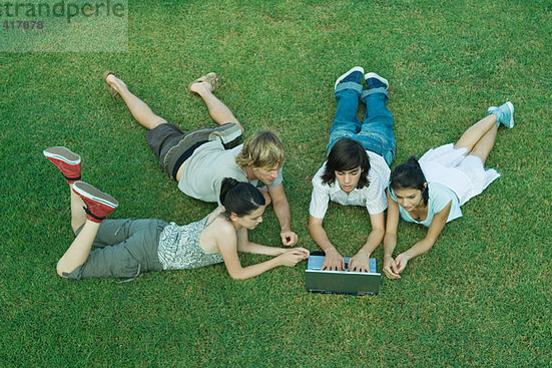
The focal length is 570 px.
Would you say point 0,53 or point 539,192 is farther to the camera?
point 0,53

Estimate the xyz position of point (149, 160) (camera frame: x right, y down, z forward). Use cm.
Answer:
(-129, -24, 584)

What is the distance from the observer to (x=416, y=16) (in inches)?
295

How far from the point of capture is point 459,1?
25.2ft

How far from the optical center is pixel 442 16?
7.47m

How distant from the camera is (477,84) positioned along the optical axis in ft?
21.3

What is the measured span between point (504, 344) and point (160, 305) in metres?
2.63

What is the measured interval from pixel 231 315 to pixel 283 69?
3.39m

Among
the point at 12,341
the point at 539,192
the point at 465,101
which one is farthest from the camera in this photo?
the point at 465,101

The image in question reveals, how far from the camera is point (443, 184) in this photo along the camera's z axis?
4.92 meters

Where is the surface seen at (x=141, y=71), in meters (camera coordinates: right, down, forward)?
(-1.64, -1.37, 6.95)

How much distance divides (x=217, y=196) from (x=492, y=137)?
111 inches

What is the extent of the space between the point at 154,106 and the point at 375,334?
3.65 metres

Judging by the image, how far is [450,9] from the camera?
24.8ft

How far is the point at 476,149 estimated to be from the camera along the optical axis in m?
5.57

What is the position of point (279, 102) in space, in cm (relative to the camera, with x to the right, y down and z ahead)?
(3, -92, 643)

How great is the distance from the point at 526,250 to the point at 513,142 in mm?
1415

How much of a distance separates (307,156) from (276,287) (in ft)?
5.47

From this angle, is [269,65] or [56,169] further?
[269,65]

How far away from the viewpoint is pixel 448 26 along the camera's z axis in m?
7.30

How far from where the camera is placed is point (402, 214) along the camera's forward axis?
5008 millimetres

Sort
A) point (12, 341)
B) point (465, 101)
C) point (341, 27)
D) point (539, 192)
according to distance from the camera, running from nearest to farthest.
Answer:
point (12, 341) < point (539, 192) < point (465, 101) < point (341, 27)

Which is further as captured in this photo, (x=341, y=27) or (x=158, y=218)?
(x=341, y=27)
